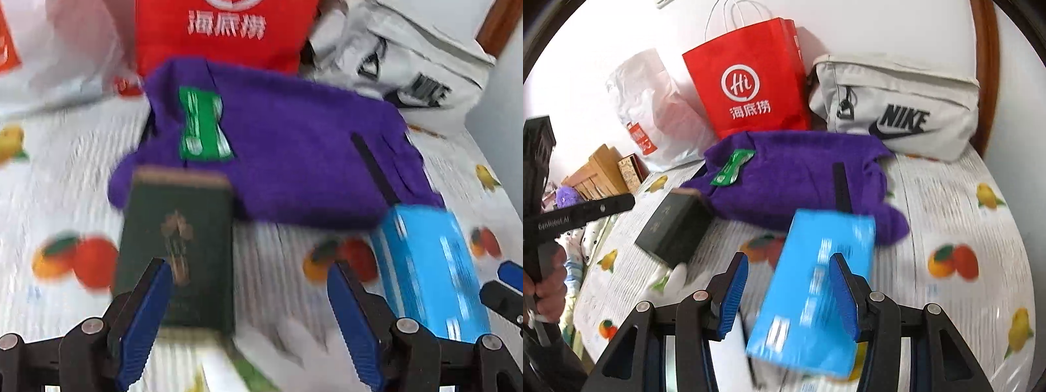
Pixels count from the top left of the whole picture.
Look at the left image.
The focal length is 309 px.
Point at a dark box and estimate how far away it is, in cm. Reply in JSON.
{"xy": [180, 240], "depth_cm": 20.0}
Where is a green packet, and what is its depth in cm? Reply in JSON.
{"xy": [200, 132], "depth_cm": 33.3}
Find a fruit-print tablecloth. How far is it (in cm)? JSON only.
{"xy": [4, 240], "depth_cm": 22.0}
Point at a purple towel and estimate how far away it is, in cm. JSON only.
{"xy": [305, 149], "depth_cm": 36.2}
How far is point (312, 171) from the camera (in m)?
0.34
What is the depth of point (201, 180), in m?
0.23
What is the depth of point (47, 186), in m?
0.26
